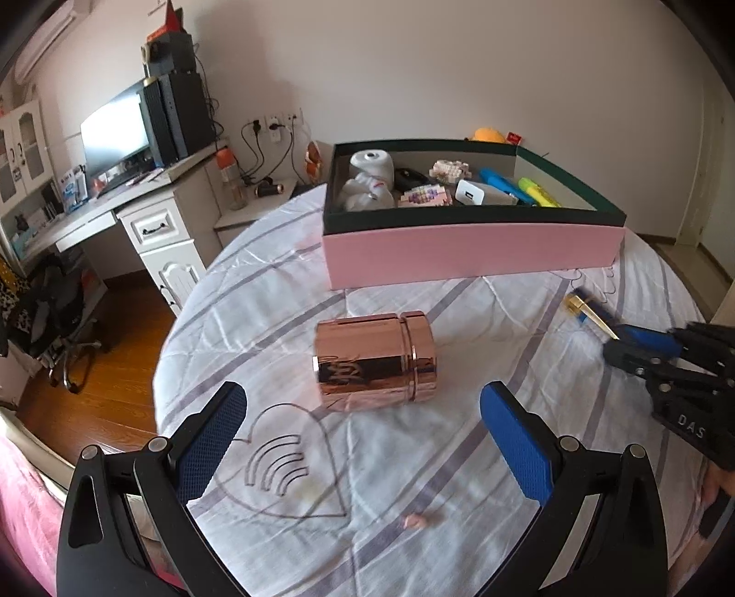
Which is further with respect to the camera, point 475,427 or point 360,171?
point 360,171

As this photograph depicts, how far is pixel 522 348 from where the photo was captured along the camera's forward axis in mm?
147

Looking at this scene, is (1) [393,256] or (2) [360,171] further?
(2) [360,171]

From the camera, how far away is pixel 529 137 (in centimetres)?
105.5

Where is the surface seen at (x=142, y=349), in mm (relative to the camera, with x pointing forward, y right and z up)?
(1075, -1074, -232)

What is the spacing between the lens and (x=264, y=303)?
19.1 centimetres

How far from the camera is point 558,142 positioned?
1047mm

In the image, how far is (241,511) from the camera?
0.094 meters

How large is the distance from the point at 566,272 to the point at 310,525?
251 mm

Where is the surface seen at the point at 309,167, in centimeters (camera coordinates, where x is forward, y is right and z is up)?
(107.8, -21.2, 56.2)

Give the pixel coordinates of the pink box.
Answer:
(468, 250)

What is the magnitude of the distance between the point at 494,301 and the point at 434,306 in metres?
0.043

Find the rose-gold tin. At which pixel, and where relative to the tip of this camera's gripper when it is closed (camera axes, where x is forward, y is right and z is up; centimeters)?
(375, 362), offset (-1.9, 0.6, 1.1)

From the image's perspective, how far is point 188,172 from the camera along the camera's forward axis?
2.565 ft

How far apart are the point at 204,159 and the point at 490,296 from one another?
1.119m

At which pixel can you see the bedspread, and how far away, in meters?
[459, 459], 0.107 meters

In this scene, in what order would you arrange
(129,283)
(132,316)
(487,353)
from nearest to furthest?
(487,353) < (132,316) < (129,283)

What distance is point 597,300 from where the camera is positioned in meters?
0.166

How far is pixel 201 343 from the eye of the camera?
16.8 centimetres

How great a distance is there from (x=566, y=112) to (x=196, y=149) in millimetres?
1742
